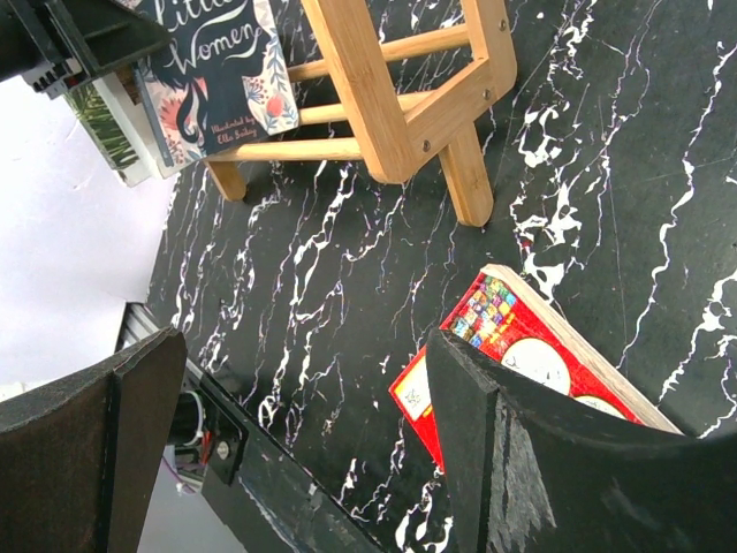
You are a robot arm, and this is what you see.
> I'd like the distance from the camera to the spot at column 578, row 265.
12.6 inches
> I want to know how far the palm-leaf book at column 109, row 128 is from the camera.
17.0 inches
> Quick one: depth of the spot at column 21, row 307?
27.5 inches
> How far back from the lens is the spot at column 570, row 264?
12.7 inches
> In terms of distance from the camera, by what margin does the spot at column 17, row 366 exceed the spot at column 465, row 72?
15.8 inches
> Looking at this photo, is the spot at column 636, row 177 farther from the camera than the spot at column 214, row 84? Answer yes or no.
no
